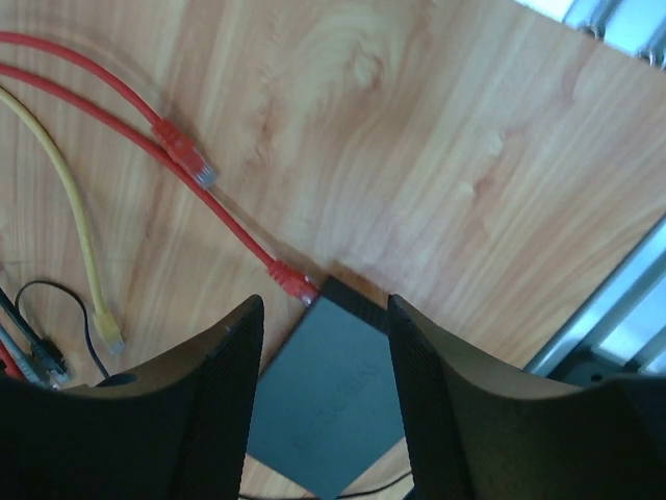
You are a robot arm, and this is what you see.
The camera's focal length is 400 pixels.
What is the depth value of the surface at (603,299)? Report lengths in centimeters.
About 22.2 centimeters
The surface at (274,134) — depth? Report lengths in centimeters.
About 22.1 centimeters
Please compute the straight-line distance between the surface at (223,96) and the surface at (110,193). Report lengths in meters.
About 0.104 meters
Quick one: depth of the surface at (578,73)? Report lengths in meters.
About 0.181 meters
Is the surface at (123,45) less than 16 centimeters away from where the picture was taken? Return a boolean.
False
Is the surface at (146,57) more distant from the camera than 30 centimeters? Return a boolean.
False
